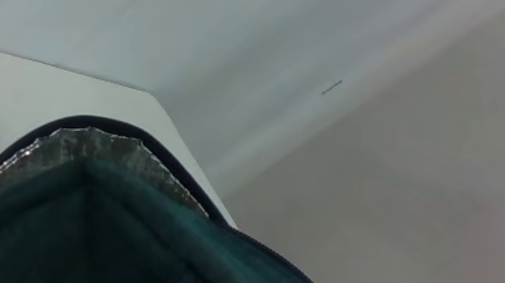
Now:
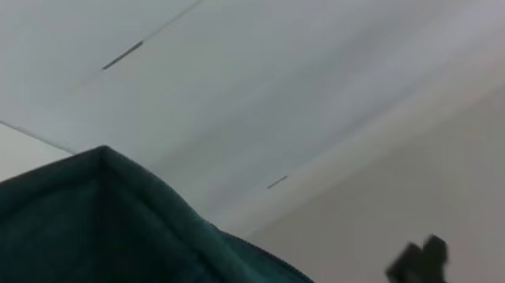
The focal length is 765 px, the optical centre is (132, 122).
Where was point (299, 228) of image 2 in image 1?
[355, 131]
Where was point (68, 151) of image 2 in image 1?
[107, 81]
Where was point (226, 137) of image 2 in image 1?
[270, 51]
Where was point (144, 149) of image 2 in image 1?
[185, 71]
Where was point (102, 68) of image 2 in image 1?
out of view
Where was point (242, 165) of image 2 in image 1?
[290, 76]
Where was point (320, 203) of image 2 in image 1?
[376, 104]
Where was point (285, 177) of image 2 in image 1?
[337, 83]
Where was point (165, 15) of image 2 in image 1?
out of view
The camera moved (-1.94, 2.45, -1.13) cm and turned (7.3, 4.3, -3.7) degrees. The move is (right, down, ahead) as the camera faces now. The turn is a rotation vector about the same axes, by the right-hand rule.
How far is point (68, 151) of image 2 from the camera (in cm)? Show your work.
Same point in image 1: (107, 81)
Lens distortion: small
With the camera's turn undone = (107, 81) rotated by (-7.3, -4.3, 3.7) degrees = (49, 175)
Shift in y = 175 - 151 = 24 px
Pixels from centre = 175 - 122 = 53 px
Depth = (focal length * move down - pixels from centre * move ahead) / shift = (765 * 2.45 - 53 * (-1.13)) / 24 = (1874.25 - (-59.89)) / 24 = 1934.14 / 24 = 80.6 cm
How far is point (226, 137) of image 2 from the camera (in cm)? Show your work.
Same point in image 1: (270, 51)
Lens distortion: small
With the camera's turn undone = (270, 51) rotated by (-7.3, -4.3, 3.7) degrees = (212, 156)
Shift in y = 156 - 137 = 19 px
Pixels from centre = 156 - 122 = 34 px
Depth = (focal length * move down - pixels from centre * move ahead) / shift = (765 * 2.45 - 34 * (-1.13)) / 19 = (1874.25 - (-38.42)) / 19 = 1912.67 / 19 = 100.7 cm
